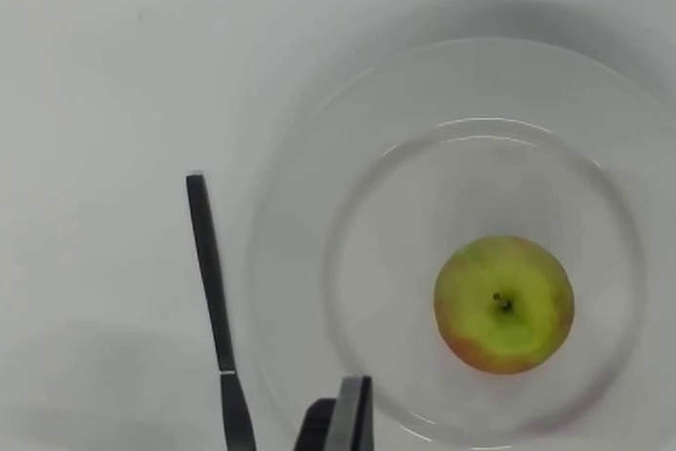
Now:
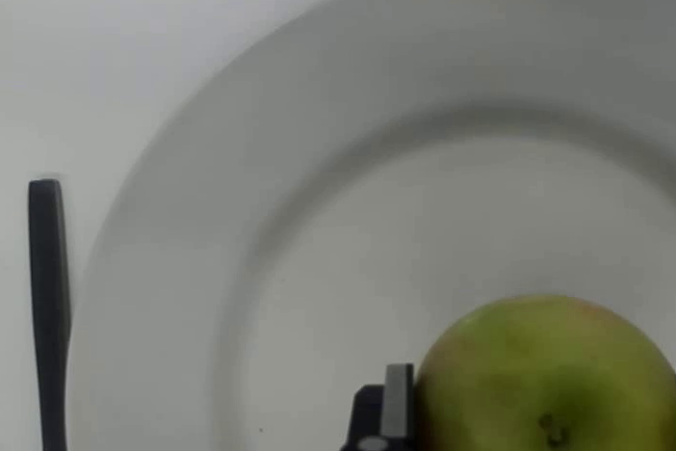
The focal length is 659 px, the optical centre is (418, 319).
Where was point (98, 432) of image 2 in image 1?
[251, 320]
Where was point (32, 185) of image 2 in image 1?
[188, 178]
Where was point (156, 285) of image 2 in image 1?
[275, 238]
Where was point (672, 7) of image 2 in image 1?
[561, 60]
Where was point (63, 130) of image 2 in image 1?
[202, 143]
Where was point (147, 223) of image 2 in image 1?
[268, 203]
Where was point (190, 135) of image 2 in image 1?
[288, 151]
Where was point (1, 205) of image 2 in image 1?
[170, 192]
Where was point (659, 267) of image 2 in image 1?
[558, 212]
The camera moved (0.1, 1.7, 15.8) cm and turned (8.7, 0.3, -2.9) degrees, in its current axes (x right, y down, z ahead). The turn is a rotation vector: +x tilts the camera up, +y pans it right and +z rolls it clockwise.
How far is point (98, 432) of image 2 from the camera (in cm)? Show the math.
Same point in image 1: (251, 320)
Lens distortion: small
Corrected for the turn = (251, 320) rotated by (-8.7, -0.3, 2.9) degrees = (243, 412)
Shift in x = 243 − 98 = 145 px
Pixels from centre = 243 − 418 = -175 px
Depth = (focal length × move right − pixels from centre × move ahead) / shift = (659 × 0.1 − (-175) × 15.8) / 145 = (65.9 − (-2765)) / 145 = 2830.9 / 145 = 19.5 cm
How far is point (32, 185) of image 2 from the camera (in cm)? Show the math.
Same point in image 1: (188, 178)
Lens distortion: small
Corrected for the turn = (188, 178) rotated by (-8.7, -0.3, 2.9) degrees = (194, 269)
Shift in x = 194 − 32 = 162 px
Pixels from centre = 194 − 418 = -224 px
Depth = (focal length × move right − pixels from centre × move ahead) / shift = (659 × 0.1 − (-224) × 15.8) / 162 = (65.9 − (-3539.2)) / 162 = 3605.1 / 162 = 22.3 cm
